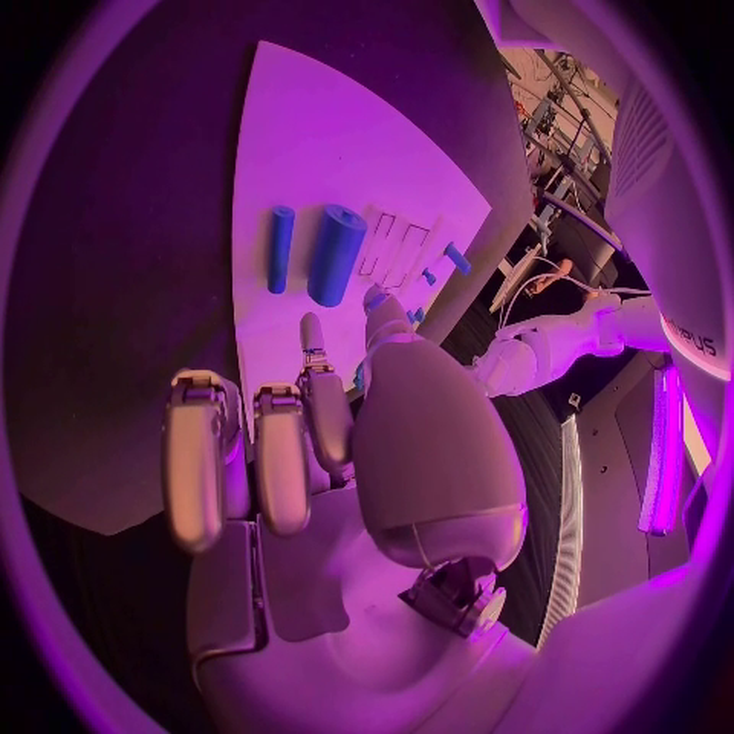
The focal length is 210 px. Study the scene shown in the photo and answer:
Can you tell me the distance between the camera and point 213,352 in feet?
0.50

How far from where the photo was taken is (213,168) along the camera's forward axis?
0.07 m

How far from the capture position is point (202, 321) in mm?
128

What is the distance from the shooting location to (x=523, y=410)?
1.71 m

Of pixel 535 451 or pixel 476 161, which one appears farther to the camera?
pixel 535 451

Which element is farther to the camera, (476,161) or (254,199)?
(476,161)

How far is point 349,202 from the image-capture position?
14.0 cm

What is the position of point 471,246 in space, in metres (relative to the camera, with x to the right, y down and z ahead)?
(0.220, -0.191, 0.351)

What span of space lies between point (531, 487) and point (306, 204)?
214.3 cm

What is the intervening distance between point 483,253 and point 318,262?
1.515 ft

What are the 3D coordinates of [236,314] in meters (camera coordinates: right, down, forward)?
(-0.098, -0.033, 0.142)

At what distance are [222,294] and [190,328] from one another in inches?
1.32

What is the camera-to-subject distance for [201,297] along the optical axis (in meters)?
0.12

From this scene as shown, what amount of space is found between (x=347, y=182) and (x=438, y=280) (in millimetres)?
264

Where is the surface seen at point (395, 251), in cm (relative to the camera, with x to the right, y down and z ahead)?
(3.4, -9.2, 19.2)

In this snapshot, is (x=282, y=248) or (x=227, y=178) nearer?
(x=227, y=178)

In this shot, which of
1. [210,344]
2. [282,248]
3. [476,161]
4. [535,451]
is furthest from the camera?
[535,451]

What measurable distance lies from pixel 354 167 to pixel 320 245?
0.05 m

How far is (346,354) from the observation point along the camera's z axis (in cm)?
31.6

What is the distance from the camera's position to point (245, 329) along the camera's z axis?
158 millimetres

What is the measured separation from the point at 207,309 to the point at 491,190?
39.8 centimetres

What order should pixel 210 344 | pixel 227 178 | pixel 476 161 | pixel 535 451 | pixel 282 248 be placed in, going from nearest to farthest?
pixel 227 178, pixel 282 248, pixel 210 344, pixel 476 161, pixel 535 451

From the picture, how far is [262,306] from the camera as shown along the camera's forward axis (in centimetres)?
15.6
